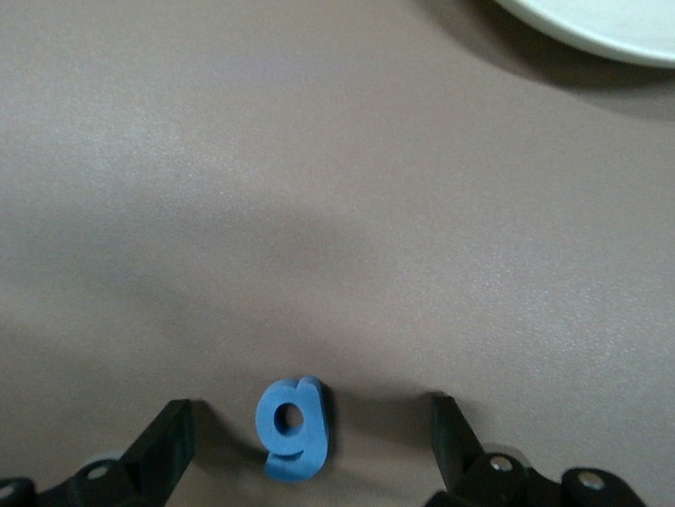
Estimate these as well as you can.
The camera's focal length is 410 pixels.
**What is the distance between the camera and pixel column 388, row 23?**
15.3 cm

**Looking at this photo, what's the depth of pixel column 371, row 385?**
14.8 cm

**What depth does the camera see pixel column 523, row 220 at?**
14.8 cm

